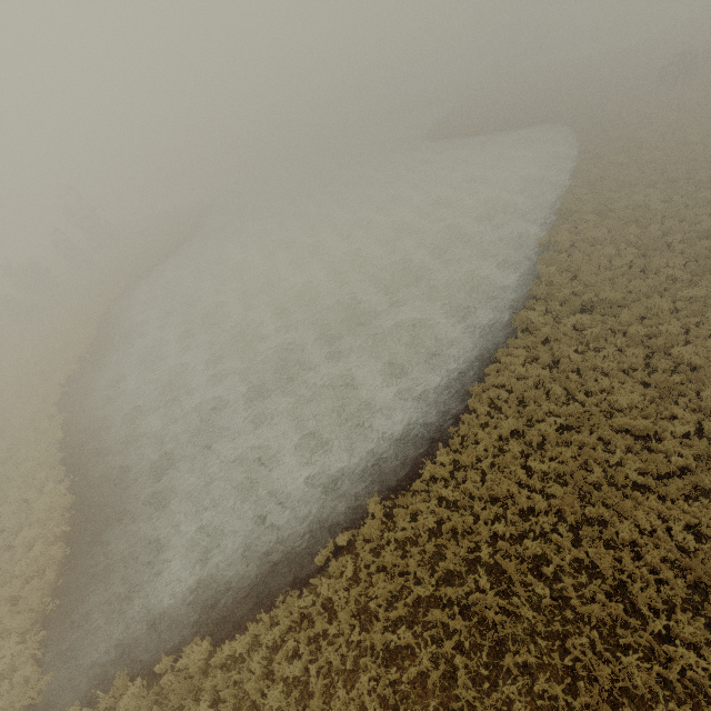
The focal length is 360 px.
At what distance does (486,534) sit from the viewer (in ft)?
32.8

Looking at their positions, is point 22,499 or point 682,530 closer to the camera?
point 682,530

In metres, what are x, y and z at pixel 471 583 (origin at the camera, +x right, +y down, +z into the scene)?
(3.05, 6.00, 9.34)

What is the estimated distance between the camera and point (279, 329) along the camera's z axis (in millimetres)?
22422

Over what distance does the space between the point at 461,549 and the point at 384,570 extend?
2305 millimetres

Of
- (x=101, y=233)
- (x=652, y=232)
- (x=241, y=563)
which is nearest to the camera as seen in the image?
(x=241, y=563)

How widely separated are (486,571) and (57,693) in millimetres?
12801

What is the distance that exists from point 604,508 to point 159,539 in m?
14.8

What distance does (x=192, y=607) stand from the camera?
11094 millimetres

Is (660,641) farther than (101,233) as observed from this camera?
No

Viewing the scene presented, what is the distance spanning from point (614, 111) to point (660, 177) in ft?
61.7

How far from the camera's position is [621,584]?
870cm

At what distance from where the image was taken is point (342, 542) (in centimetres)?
1094

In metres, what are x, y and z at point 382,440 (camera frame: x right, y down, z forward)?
(1.06, 3.32, 13.90)

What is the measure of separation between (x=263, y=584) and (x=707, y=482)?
12.9 meters

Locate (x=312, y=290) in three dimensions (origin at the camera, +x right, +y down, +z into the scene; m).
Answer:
(-3.04, -4.62, 25.27)

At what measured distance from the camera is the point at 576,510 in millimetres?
9984

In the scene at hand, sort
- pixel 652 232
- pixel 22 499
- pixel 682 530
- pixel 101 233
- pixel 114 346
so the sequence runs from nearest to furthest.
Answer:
pixel 682 530 → pixel 22 499 → pixel 652 232 → pixel 114 346 → pixel 101 233

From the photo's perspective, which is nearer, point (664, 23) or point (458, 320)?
point (458, 320)
